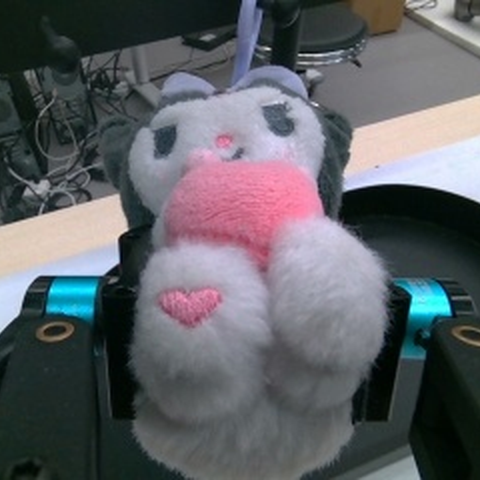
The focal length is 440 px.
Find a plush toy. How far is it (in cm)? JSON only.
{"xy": [263, 315], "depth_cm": 6.1}
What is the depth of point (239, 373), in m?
0.060
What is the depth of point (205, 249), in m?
0.067
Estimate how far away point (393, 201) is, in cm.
30.8
